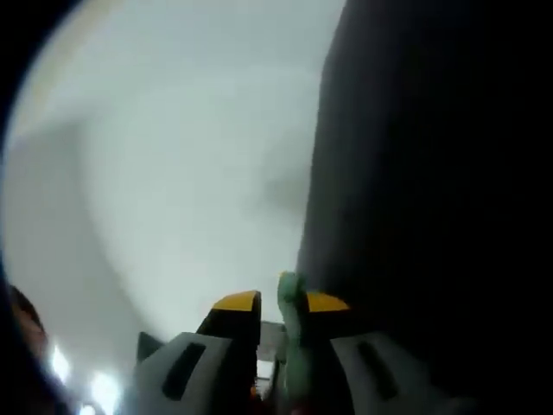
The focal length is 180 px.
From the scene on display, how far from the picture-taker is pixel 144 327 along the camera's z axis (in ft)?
4.103

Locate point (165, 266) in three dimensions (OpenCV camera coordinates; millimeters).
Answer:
(-694, 357, 934)

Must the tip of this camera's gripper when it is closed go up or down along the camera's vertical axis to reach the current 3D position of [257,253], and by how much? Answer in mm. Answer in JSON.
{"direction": "down", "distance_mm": 150}

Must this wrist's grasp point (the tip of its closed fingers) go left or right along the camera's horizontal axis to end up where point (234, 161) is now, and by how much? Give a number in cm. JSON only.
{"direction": "left", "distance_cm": 17.1}

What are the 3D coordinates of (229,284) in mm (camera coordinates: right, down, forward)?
(-268, 420, 925)

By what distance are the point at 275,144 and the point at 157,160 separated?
1.752ft

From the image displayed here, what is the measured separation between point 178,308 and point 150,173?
3.501 ft

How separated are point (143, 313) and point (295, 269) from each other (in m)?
1.796

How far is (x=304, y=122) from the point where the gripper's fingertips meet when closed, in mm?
562

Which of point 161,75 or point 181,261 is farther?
point 181,261

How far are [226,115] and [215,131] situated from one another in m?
0.075

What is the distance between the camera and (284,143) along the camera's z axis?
0.601 m

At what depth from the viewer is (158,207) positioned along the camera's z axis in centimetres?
77.5

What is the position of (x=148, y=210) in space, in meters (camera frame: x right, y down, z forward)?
(-0.685, 0.009, 0.790)

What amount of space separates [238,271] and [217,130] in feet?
2.195

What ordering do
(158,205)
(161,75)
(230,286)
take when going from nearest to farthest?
(161,75)
(158,205)
(230,286)

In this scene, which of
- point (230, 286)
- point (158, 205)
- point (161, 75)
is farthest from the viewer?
point (230, 286)

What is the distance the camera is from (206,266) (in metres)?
0.887

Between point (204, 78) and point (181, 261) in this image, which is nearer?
point (204, 78)

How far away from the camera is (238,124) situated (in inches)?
23.07

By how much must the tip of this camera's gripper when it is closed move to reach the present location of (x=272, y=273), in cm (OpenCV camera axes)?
(-3.7, 26.3, 73.3)

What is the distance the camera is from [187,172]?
2.242 feet

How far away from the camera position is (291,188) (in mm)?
669

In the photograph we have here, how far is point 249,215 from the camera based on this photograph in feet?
2.417

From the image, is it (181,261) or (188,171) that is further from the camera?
(181,261)

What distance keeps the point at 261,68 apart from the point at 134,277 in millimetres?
1656

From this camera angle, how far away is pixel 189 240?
0.831m
